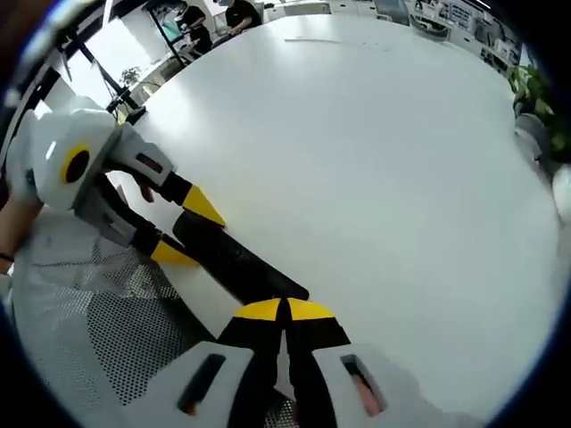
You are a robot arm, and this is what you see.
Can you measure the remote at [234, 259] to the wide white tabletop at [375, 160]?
6.3 in.

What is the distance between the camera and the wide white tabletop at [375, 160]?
6.5 in.

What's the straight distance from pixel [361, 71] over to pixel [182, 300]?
16.2 in.

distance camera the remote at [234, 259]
6.0 in.

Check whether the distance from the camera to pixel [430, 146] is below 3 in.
No.

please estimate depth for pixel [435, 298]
4.2 in.

